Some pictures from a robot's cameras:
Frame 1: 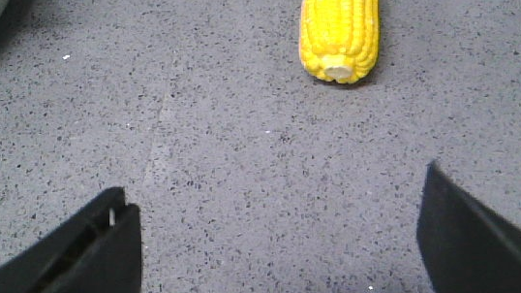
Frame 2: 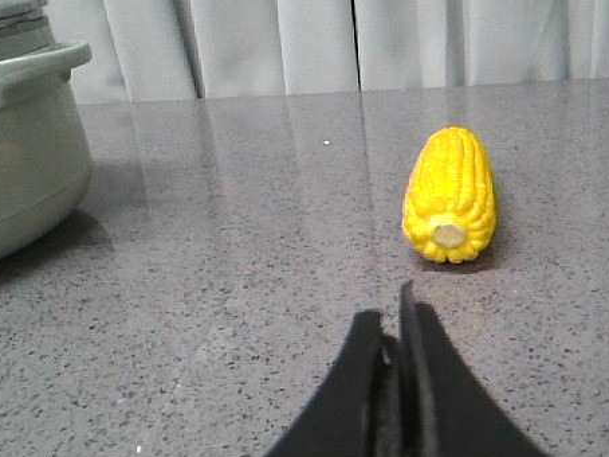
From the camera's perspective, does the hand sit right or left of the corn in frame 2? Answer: left
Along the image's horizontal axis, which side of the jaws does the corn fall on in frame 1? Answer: right
